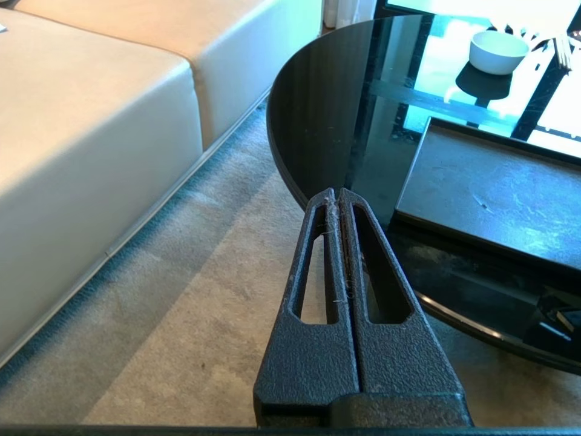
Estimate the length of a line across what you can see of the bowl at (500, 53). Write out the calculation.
Physical size ≈ 10.6 cm
Endpoints: (470, 47), (523, 59)
Apparent size = √((523 − 470)² + (59 − 47)²) = 54 px
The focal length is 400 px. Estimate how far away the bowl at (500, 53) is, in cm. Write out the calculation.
Distance from the camera = focal length × physical size / apparent size = 400 × 10.6 / 54 = 78.5 cm
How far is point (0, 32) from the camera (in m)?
0.864
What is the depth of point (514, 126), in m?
0.693
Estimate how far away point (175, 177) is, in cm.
98.5
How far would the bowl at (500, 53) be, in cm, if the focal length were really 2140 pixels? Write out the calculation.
Distance from the camera = focal length × physical size / apparent size = 2140 × 10.6 / 54 = 420.1 cm
